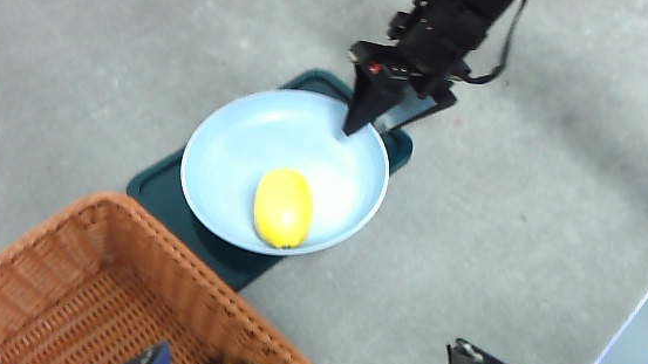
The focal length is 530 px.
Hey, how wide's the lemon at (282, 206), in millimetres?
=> About 54 millimetres.
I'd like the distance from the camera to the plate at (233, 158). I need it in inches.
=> About 21.9 inches.
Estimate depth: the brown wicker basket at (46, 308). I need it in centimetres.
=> About 46.3 centimetres.
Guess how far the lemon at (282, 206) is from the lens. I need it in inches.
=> About 18.5 inches.
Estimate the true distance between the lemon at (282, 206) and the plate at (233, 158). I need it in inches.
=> About 4.7 inches.
